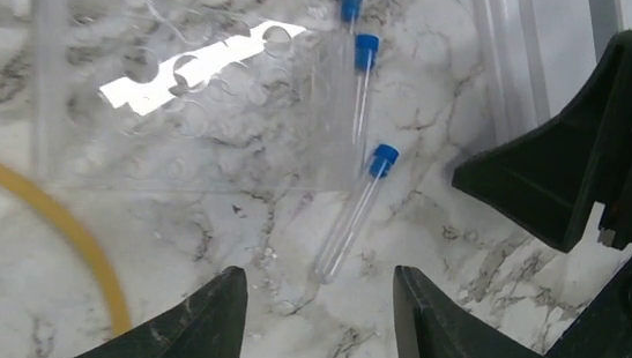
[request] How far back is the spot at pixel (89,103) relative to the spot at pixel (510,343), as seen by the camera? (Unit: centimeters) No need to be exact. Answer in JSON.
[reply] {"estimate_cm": 14}
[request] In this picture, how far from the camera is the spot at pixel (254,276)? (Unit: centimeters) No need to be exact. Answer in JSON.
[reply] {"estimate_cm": 25}
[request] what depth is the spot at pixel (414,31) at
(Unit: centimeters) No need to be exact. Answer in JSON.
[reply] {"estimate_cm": 30}
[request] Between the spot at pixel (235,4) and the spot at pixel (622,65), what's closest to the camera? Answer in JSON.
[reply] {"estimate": "spot at pixel (622,65)"}
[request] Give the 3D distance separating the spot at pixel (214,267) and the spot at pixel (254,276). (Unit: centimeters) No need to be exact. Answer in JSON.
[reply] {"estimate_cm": 2}
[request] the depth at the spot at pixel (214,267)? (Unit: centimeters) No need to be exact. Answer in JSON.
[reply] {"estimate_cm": 24}
